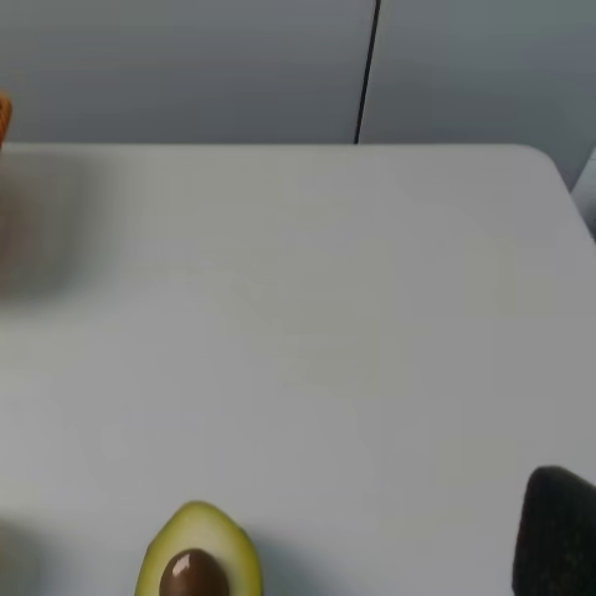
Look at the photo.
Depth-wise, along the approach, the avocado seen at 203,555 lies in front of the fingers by 19 centimeters.
